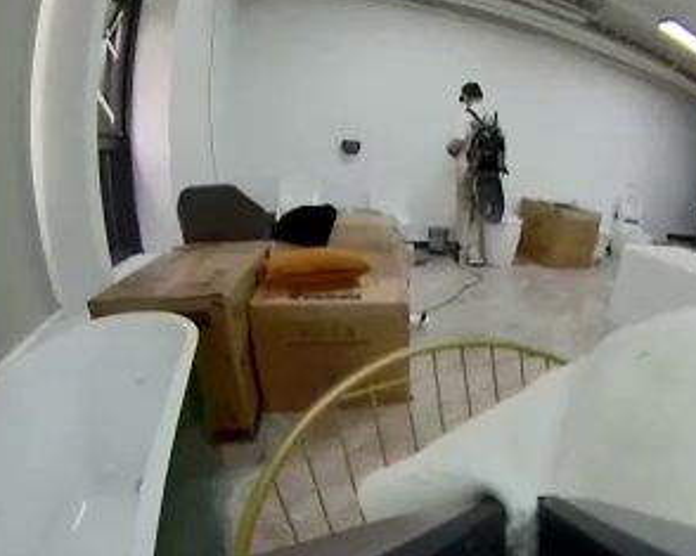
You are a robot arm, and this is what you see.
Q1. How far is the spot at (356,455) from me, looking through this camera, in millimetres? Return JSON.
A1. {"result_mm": 1151}

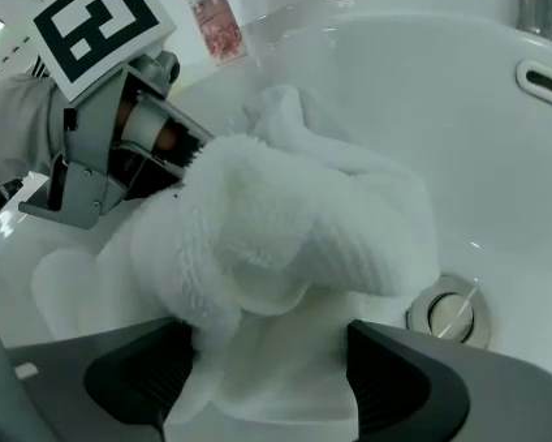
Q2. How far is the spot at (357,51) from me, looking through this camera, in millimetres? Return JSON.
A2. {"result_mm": 181}

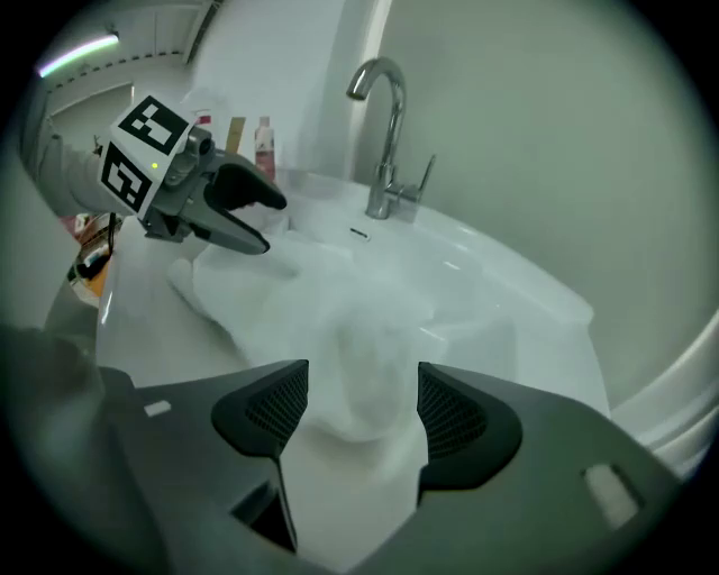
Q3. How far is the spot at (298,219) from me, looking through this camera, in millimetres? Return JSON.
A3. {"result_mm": 374}

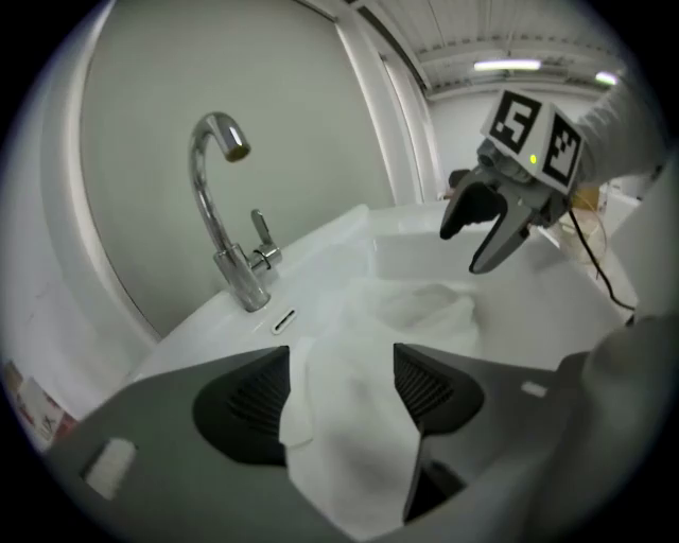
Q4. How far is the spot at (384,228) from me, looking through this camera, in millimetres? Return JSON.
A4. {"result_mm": 437}

